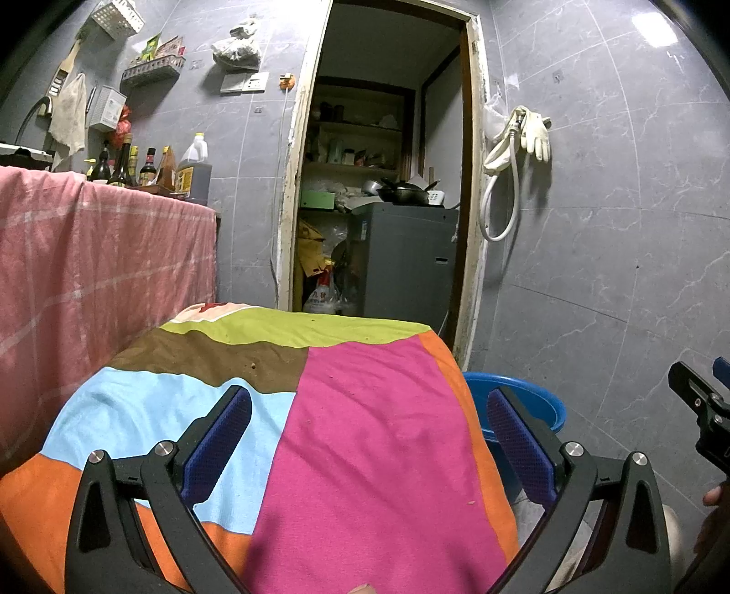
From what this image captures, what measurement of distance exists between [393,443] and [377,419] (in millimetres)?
33

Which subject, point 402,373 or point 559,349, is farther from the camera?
point 559,349

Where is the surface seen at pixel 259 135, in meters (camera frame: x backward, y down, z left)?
(-0.752, -0.572, 0.354)

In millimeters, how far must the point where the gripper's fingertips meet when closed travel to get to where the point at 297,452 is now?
96

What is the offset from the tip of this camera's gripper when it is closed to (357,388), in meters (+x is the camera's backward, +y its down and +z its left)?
(-0.165, 0.052, 0.010)

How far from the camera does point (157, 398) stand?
20.4 centimetres

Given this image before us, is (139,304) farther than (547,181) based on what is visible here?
No

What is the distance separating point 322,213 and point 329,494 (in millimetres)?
2020

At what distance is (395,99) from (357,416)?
2.534 m

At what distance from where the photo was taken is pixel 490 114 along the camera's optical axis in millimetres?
806

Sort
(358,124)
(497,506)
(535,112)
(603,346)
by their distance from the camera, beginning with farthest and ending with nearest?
(358,124) > (535,112) > (603,346) > (497,506)

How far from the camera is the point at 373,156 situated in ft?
6.612

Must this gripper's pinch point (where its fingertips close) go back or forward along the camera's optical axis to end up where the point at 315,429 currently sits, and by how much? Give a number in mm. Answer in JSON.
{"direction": "forward", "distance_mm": 88}

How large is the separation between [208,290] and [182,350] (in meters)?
0.450

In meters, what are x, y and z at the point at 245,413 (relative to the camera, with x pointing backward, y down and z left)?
(-0.106, 0.045, 0.051)

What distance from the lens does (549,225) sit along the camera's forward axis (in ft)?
2.487

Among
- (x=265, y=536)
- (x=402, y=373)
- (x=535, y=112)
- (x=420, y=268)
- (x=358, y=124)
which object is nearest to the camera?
(x=265, y=536)

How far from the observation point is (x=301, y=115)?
2.534ft

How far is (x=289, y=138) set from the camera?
0.782 metres

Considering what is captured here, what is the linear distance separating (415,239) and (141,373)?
126.8cm

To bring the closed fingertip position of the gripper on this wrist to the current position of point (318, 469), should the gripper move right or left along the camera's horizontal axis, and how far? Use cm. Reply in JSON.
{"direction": "left", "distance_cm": 3.2}

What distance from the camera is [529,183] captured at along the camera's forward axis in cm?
82.7

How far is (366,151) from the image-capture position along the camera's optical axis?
2.002 metres

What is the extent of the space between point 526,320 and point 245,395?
99.5 cm

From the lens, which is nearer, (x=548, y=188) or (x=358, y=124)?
(x=548, y=188)

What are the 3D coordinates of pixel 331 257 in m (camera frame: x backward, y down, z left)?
(-1.942, -0.356, 0.250)

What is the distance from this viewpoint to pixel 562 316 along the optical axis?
2.333 ft
